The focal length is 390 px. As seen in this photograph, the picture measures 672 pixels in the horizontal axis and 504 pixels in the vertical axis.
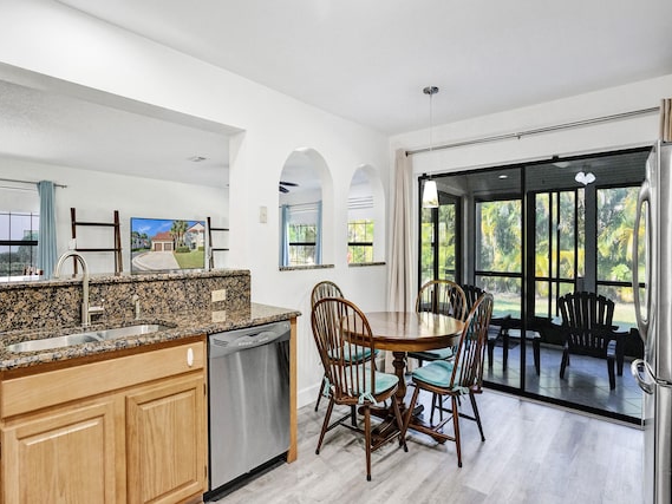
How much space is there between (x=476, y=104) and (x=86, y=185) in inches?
216

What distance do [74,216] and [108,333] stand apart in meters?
4.45

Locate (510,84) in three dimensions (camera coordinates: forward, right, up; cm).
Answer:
(293, 132, 127)

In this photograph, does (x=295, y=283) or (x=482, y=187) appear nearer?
(x=295, y=283)

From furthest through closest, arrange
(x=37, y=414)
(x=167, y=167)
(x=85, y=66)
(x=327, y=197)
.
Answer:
(x=167, y=167) > (x=327, y=197) > (x=85, y=66) > (x=37, y=414)

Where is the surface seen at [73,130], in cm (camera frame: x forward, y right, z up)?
(380, -260, 121)

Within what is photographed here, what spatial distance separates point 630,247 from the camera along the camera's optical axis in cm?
305

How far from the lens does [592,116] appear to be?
10.1 ft

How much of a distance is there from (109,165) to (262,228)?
3845 millimetres

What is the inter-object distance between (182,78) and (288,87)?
0.84 meters

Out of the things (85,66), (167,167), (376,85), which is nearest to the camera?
(85,66)

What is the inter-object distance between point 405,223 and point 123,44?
282 centimetres

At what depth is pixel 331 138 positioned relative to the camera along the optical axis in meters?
3.54

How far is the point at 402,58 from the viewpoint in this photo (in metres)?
2.54

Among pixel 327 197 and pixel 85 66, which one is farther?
pixel 327 197

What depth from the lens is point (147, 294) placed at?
7.37 ft

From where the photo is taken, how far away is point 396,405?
2.58 meters

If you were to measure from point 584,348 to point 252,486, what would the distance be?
2838 mm

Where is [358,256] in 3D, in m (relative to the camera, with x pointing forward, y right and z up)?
(6.28, 0.36, -0.08)

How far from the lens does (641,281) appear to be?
9.71 ft

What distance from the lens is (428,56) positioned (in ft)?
8.22

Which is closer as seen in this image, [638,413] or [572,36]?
[572,36]

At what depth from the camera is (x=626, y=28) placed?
2.19 m
